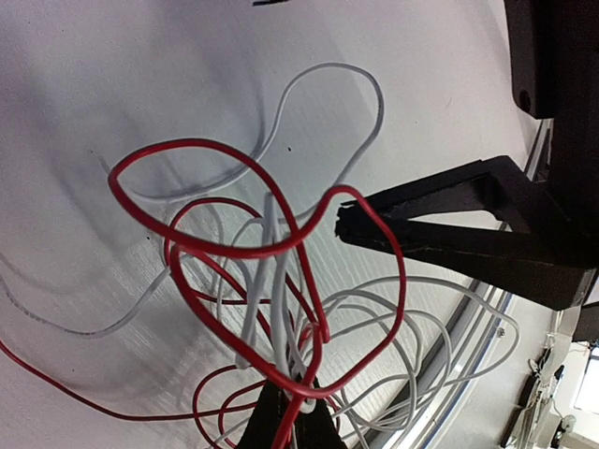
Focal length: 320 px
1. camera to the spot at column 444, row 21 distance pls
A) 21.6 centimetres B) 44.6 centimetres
A
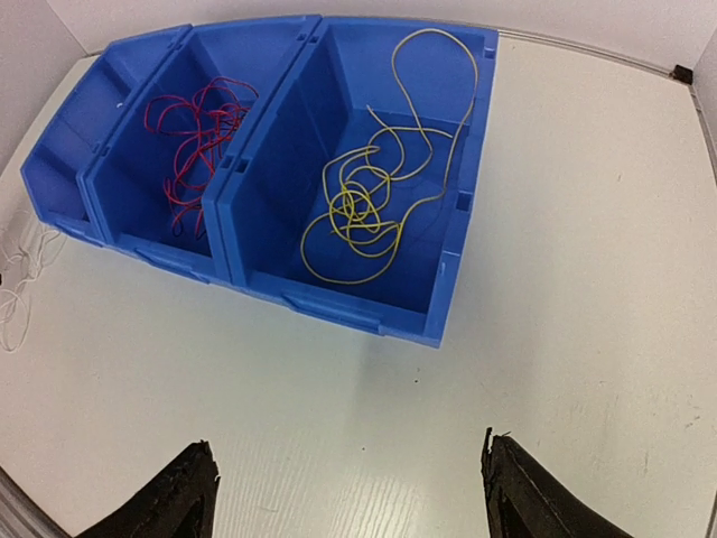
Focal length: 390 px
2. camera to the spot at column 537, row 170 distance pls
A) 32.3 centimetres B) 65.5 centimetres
A
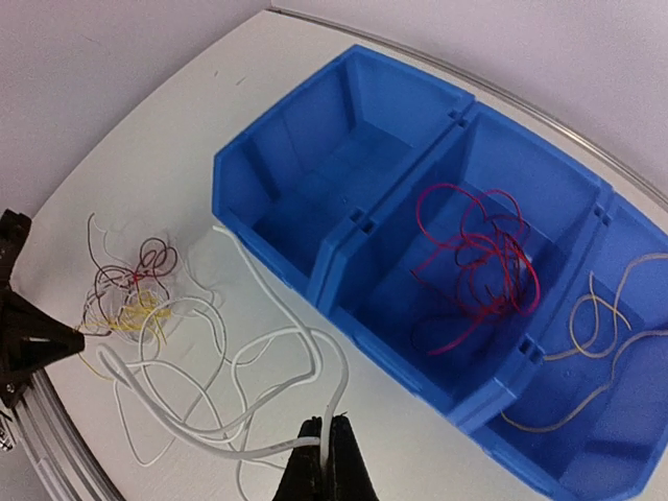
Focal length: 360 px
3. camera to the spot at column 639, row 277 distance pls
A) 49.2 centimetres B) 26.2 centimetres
B
